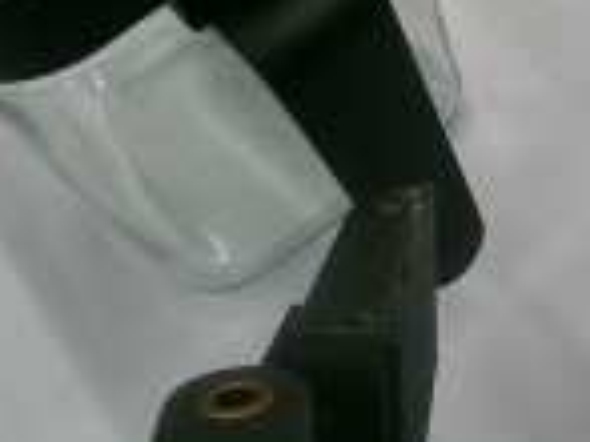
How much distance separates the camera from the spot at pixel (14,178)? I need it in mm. 216 millimeters
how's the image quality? blurry and low-res
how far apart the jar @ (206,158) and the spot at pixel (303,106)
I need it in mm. 41 millimeters
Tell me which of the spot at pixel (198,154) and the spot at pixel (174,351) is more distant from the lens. the spot at pixel (174,351)
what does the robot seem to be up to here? handling a clear glass container
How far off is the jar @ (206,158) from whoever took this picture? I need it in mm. 149 millimeters
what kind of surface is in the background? It's a plain, pale grey-white surface.
